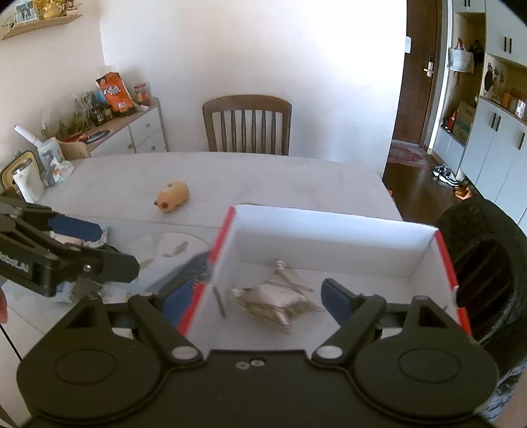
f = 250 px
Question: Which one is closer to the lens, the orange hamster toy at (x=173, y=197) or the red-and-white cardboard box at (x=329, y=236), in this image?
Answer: The red-and-white cardboard box.

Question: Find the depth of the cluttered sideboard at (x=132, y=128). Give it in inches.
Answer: 38.9 inches.

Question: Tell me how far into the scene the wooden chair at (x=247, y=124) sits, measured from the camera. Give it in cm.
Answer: 119.9 centimeters.

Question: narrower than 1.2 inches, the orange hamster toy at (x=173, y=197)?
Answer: No.

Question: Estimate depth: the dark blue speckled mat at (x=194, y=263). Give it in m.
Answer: 0.375 meters.

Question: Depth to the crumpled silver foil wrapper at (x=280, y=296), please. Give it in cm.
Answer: 27.5 centimeters.

